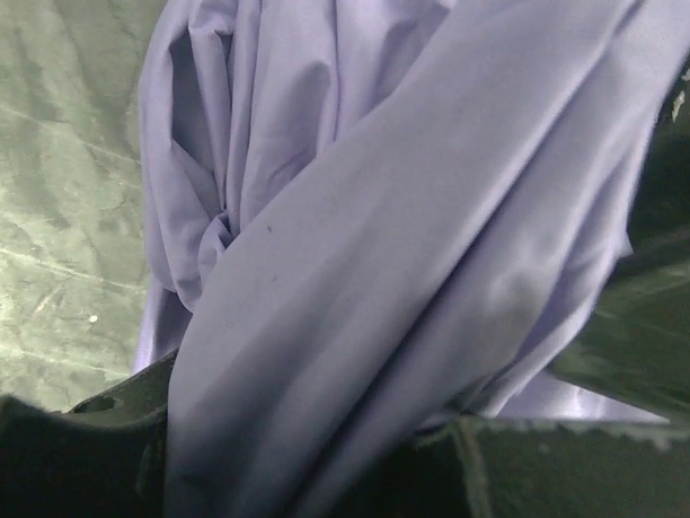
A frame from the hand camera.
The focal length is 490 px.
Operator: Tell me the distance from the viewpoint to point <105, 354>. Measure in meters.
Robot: 0.143 meters, roughly.
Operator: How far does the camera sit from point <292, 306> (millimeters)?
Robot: The camera is 68 millimeters from point <292, 306>.
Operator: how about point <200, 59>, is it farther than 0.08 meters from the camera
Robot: yep
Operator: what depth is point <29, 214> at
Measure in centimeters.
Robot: The depth is 12.0 centimeters.
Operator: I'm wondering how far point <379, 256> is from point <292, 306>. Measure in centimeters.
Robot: It comes to 1.4 centimeters.
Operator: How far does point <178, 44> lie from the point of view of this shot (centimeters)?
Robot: Depth: 11.2 centimeters.
